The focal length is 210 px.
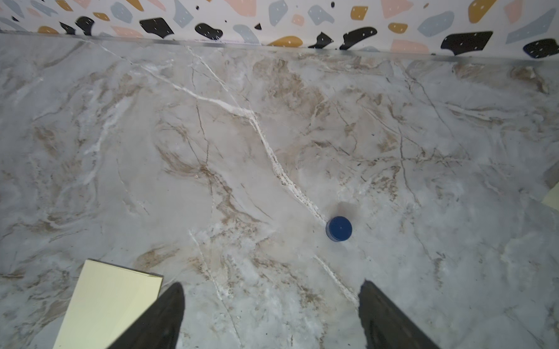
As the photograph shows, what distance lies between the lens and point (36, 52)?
383mm

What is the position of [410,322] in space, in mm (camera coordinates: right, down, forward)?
(43, 46, 72)

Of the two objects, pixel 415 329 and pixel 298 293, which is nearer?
pixel 415 329

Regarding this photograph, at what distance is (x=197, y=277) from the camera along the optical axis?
0.25m

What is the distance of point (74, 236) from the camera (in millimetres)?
277

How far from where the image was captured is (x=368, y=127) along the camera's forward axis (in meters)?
0.29

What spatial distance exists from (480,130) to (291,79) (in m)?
0.25

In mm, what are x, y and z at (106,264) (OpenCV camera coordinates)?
(-221, 107, 263)

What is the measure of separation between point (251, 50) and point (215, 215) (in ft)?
0.83

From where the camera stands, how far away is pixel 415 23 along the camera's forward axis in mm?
299

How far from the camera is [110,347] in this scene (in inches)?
2.40

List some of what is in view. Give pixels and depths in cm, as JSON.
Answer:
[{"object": "blue cap", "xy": [339, 228], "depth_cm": 23.3}]

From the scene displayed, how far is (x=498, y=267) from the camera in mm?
233

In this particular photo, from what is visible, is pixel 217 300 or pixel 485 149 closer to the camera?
pixel 217 300

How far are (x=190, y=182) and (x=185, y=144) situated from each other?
2.21 inches

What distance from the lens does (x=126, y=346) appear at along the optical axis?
0.198ft

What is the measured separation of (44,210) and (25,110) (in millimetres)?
188

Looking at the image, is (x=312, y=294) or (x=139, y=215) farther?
(x=139, y=215)
